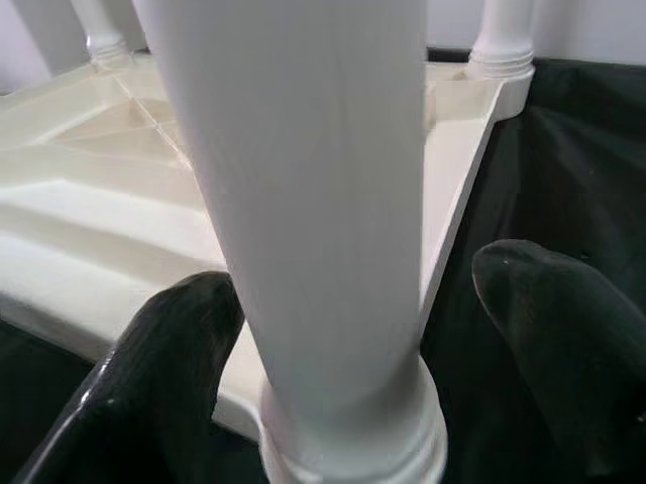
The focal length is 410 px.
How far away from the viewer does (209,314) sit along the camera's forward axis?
76mm

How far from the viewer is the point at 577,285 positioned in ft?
0.23

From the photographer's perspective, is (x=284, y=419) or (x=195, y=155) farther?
(x=284, y=419)

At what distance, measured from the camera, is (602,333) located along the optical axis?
0.206ft

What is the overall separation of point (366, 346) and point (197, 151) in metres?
0.05

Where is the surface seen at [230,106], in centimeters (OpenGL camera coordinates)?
(-1.3, 1.8, -5.8)

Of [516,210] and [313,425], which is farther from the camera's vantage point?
[516,210]

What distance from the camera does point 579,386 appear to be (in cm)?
6.5

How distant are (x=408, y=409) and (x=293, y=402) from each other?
0.03 meters

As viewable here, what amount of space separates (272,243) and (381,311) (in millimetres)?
24

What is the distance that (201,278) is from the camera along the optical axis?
8.3 cm

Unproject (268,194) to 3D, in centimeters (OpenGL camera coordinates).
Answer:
(-0.8, 0.6, -6.1)

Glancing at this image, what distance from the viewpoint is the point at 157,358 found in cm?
6.3

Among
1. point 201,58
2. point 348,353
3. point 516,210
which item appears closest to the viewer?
point 201,58

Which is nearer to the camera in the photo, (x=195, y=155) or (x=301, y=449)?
(x=195, y=155)

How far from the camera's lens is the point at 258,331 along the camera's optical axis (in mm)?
82

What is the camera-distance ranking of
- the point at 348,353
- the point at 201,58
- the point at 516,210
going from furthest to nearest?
the point at 516,210
the point at 348,353
the point at 201,58

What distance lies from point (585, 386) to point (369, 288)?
3.7 centimetres

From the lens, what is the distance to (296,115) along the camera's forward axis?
55 millimetres

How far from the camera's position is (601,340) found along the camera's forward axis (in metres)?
0.06

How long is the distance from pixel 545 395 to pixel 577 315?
18 mm

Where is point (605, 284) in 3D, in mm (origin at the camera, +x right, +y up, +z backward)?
(50, -9, -72)
